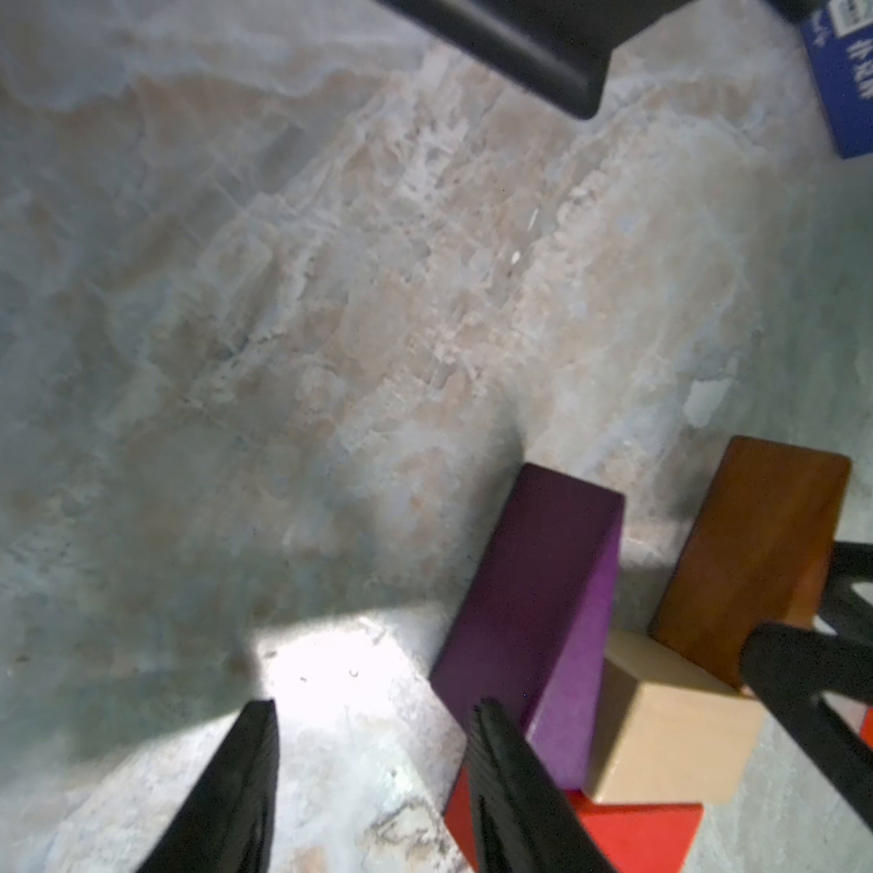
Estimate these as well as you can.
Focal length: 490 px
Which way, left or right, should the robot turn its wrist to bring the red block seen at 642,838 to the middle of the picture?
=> Right
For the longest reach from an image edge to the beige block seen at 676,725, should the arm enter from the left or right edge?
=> Left
